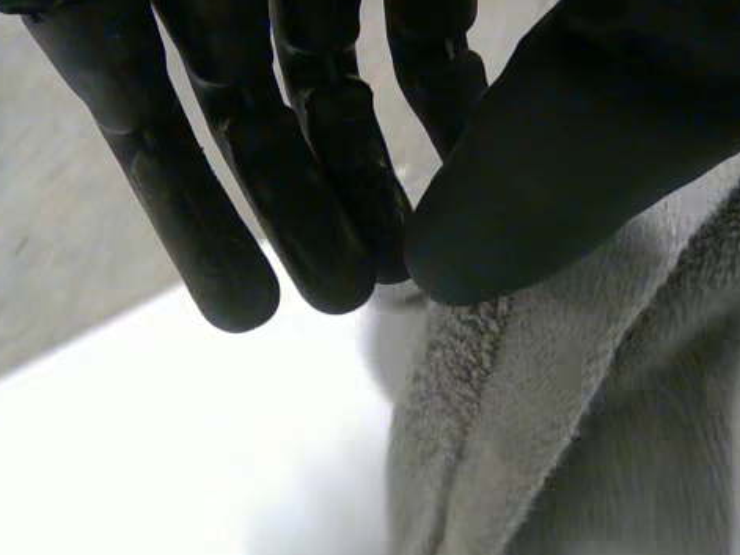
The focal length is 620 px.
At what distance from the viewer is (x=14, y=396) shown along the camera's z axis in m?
0.531

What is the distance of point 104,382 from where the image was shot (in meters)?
0.481

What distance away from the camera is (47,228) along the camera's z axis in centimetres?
58.4

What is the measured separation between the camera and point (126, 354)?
0.515 meters

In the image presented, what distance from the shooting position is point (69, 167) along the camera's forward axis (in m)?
0.581

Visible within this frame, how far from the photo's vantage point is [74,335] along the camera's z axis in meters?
0.609

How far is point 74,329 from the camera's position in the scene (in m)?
0.609

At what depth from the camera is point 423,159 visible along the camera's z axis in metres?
0.715

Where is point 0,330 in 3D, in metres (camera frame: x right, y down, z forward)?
(-0.341, 0.050, 0.587)

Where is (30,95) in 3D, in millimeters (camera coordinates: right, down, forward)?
(-291, -156, 557)

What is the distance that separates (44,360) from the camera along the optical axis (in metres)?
0.588

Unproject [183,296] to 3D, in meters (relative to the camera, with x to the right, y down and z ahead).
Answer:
(-0.174, 0.018, 0.588)
